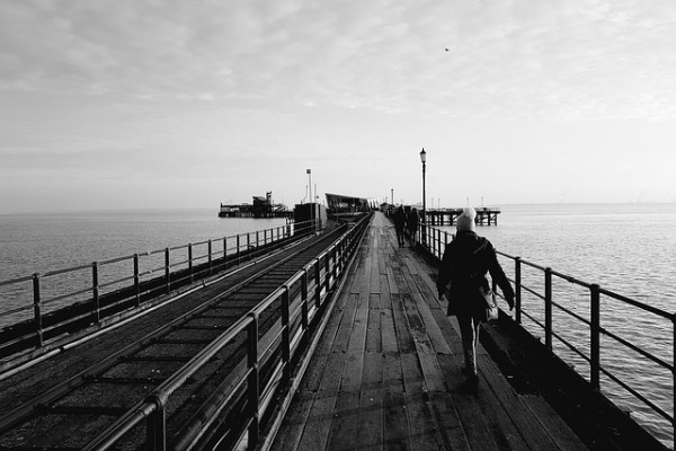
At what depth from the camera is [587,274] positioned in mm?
27312

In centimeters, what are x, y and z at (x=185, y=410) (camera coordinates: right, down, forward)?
(-157, 191, 450)

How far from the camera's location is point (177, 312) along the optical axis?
361 inches

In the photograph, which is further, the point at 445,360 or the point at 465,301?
the point at 445,360

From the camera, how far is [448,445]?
12.0 ft

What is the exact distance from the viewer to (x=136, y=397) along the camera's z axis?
4891 millimetres

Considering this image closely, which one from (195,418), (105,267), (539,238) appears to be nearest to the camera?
(195,418)

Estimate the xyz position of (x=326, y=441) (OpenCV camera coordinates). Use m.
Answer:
(-0.10, 1.84, 3.74)

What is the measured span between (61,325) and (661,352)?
1590cm

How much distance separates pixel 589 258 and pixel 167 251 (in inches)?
1359

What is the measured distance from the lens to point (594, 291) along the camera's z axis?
4.46 meters

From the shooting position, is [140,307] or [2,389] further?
[140,307]

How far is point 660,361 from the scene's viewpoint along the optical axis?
3.66 m

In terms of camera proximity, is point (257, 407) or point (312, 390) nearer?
point (257, 407)

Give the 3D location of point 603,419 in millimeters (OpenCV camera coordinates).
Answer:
(2489, 1823, 4102)

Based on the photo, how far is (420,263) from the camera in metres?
15.6

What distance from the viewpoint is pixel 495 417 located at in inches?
162

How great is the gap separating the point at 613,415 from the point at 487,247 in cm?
193

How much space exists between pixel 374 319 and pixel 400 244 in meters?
14.0

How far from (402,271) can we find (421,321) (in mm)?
6047

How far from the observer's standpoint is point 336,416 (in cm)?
419

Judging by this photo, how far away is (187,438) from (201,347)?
4.41m

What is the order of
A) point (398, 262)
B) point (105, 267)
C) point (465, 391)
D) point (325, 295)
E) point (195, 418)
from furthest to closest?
point (105, 267)
point (398, 262)
point (325, 295)
point (465, 391)
point (195, 418)
